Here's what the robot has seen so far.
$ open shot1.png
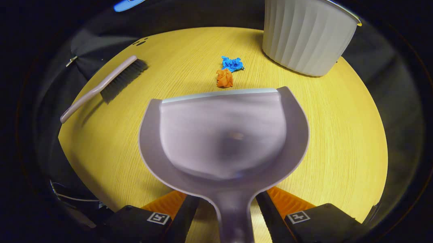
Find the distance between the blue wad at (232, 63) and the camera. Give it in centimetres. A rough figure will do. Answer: 21
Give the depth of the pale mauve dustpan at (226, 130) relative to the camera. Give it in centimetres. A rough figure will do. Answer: 16
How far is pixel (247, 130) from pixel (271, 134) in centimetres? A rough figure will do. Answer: 3
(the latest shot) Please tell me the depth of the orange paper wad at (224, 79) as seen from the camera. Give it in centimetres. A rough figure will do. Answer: 20
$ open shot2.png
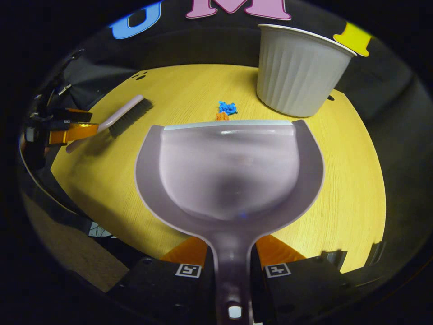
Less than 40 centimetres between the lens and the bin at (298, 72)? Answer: yes
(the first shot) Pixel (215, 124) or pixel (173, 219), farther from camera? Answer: pixel (215, 124)
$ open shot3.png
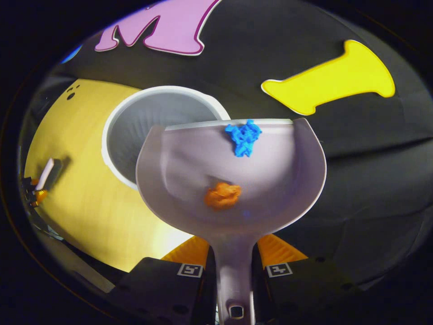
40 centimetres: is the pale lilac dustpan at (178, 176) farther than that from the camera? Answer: no
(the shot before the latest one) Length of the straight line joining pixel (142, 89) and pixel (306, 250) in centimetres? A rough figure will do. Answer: 72
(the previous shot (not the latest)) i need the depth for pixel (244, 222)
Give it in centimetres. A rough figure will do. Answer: 14
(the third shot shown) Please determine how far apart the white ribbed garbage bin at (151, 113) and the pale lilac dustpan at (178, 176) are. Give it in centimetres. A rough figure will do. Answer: 21
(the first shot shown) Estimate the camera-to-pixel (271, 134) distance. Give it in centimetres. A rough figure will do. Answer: 15
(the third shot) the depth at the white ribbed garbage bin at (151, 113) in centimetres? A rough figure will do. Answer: 29
